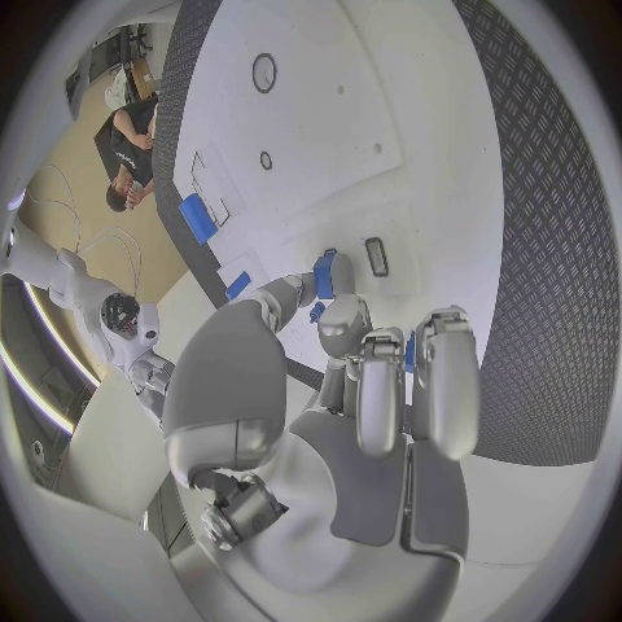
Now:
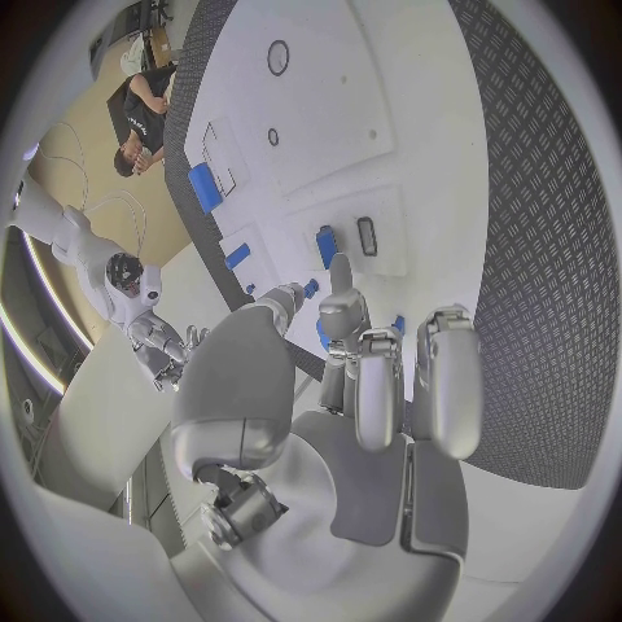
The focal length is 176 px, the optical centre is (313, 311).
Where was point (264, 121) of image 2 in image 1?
[255, 144]
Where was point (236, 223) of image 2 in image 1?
[233, 252]
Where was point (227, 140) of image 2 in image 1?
[217, 168]
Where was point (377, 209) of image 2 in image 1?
[386, 227]
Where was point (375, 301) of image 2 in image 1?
[387, 319]
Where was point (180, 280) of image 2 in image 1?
[181, 310]
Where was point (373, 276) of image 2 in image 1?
[385, 297]
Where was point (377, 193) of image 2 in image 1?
[385, 211]
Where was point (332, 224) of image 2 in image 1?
[337, 247]
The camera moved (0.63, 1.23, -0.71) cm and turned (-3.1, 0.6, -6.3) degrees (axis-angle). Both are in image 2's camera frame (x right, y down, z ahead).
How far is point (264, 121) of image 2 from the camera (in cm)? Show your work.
In image 1: (255, 144)
Lens distortion: too large to triangulate
Estimated depth: about 11.0 cm
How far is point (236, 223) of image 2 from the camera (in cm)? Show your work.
In image 1: (233, 252)
Lens distortion: too large to triangulate
Estimated depth: about 24.8 cm
